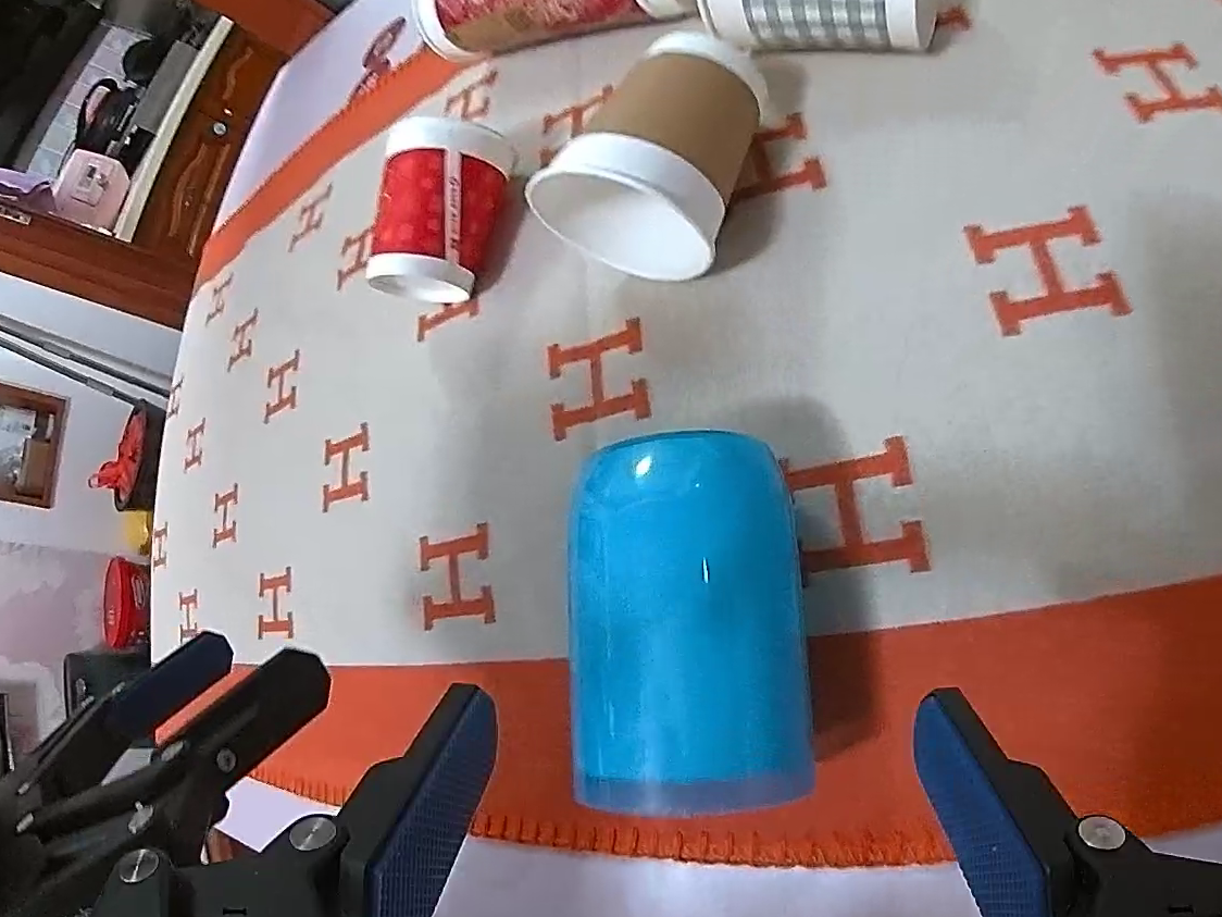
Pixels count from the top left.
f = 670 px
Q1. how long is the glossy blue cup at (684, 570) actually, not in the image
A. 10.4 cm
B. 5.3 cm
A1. A. 10.4 cm

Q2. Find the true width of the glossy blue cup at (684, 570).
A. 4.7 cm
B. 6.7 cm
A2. B. 6.7 cm

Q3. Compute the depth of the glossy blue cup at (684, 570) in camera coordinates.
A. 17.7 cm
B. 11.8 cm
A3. A. 17.7 cm

